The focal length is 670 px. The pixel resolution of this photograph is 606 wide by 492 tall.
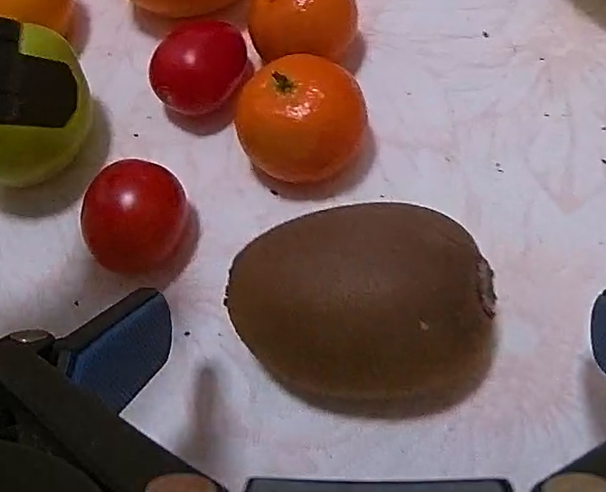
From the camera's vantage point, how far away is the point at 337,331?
11.9cm

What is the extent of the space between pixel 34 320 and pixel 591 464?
0.590 feet

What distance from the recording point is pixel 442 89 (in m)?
0.214

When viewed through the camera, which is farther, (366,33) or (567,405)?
(366,33)

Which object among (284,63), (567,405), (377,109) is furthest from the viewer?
(377,109)

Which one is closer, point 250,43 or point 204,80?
point 204,80

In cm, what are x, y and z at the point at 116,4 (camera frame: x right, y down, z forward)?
(-7.8, -9.6, 25.7)

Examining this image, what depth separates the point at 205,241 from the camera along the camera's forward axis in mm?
205

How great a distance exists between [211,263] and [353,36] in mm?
86

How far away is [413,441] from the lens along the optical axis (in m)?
0.170

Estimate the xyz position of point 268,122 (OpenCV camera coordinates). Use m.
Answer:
(-0.010, -0.035, 0.189)

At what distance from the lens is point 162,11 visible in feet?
0.756

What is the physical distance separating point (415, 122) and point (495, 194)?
3.6 centimetres

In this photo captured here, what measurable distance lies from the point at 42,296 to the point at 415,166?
125mm

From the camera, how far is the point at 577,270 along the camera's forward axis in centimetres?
18.1

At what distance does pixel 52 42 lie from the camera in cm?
20.0

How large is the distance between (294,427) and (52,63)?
0.114m

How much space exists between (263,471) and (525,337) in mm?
79

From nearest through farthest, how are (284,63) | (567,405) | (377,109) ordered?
(567,405) < (284,63) < (377,109)

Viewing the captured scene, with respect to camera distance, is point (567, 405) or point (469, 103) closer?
point (567, 405)

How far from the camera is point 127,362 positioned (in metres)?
0.119

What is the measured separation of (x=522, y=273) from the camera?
0.603 ft

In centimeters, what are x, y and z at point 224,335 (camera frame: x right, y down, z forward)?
(-2.2, 2.6, 19.1)
